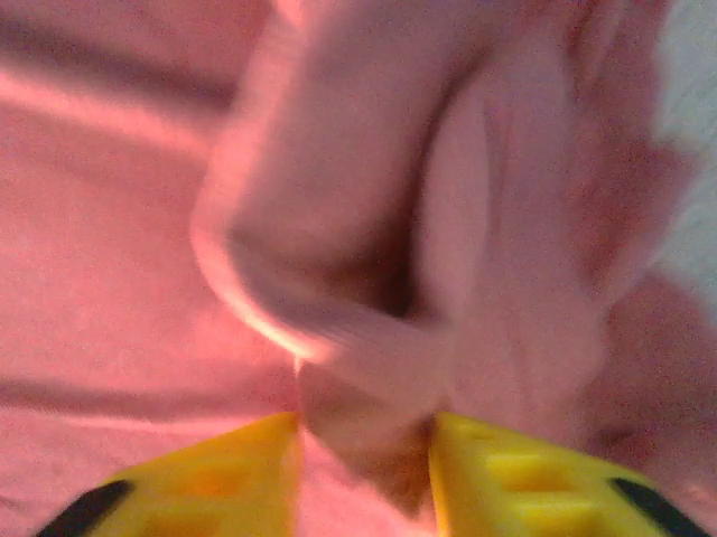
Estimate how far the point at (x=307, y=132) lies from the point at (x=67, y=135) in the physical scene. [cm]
That's roughly 7.8 cm.
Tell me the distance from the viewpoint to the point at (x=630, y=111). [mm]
121 mm, roughly.
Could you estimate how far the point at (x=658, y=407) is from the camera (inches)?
5.0 in, roughly.
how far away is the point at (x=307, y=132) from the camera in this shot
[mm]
Its depth is about 99 mm.
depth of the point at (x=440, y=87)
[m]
Its depth is about 0.105 m.
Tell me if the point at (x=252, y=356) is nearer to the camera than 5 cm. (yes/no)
no
